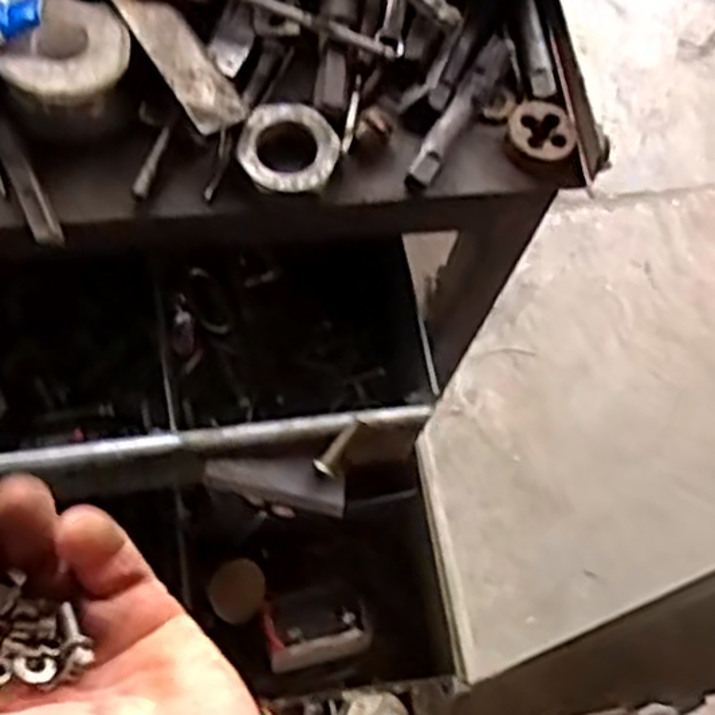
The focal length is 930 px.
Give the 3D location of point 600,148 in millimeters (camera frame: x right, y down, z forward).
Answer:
(98, -85, 390)

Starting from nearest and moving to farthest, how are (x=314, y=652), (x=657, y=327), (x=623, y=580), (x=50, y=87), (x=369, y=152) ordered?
(x=50, y=87) → (x=369, y=152) → (x=314, y=652) → (x=623, y=580) → (x=657, y=327)

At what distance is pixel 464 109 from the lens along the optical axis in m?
0.391

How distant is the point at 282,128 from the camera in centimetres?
38.1

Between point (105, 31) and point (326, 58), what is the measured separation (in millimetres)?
91

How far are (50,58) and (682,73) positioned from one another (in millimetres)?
1477

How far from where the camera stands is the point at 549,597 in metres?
1.261

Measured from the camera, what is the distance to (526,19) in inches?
16.30

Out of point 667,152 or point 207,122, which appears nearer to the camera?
point 207,122

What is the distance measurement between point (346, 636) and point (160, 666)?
28.2 cm

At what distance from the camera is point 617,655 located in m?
0.661

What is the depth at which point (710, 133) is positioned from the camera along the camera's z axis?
159.9cm

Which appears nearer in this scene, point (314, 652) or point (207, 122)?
point (207, 122)

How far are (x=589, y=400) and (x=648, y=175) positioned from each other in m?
0.425

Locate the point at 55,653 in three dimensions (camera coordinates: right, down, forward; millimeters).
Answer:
(-90, 89, 268)

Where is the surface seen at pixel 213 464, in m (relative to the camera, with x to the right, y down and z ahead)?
(-0.058, 0.043, 0.370)

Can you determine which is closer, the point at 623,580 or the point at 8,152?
the point at 8,152

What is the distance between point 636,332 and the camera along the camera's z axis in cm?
145.4

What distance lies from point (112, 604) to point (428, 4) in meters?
0.271

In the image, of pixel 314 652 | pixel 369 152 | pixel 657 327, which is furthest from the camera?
pixel 657 327

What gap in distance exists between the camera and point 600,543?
130.3 centimetres

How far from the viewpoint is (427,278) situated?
0.506 metres

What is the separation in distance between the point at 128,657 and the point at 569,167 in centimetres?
26.1
